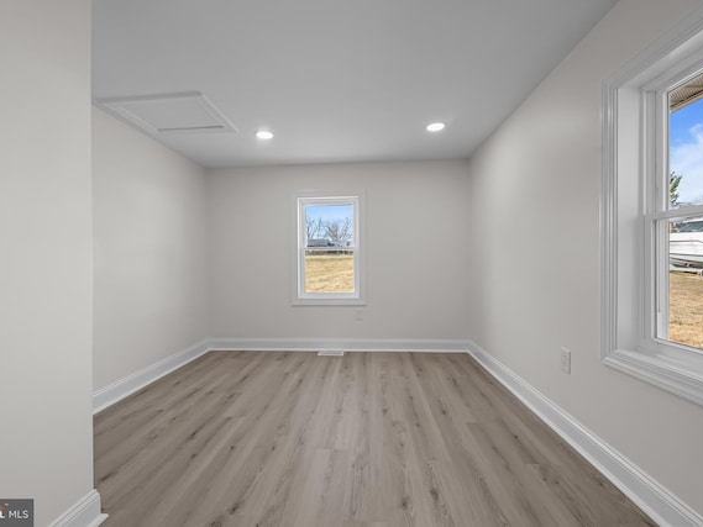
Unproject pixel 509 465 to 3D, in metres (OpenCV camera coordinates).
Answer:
(0.87, 1.12, 1.80)

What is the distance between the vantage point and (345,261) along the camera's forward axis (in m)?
4.28

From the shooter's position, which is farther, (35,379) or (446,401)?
(446,401)

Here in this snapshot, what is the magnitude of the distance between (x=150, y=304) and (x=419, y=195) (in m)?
3.25

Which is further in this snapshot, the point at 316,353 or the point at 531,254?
the point at 316,353

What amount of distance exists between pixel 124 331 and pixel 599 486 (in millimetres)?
3480

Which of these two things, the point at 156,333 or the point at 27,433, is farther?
the point at 156,333

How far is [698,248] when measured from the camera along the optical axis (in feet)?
4.80

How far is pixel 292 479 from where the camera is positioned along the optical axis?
1677 millimetres

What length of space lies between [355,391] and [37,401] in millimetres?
2152

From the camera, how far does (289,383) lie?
9.94ft

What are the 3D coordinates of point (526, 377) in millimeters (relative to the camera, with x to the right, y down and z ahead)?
(1394, 907, 2617)

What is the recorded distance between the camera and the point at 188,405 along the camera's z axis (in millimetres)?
2565

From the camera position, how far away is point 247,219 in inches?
165

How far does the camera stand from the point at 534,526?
1392mm

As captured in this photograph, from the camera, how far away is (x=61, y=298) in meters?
1.22

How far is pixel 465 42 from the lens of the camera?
190cm

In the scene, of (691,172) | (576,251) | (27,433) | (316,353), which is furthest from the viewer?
(316,353)

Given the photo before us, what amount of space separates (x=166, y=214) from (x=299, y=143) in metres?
1.61

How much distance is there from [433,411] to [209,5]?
9.45ft

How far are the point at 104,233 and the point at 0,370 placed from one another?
1.91 meters

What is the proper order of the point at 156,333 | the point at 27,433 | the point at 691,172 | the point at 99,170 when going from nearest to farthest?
1. the point at 27,433
2. the point at 691,172
3. the point at 99,170
4. the point at 156,333

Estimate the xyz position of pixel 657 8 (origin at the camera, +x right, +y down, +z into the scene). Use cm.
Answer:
(133, -111, 144)
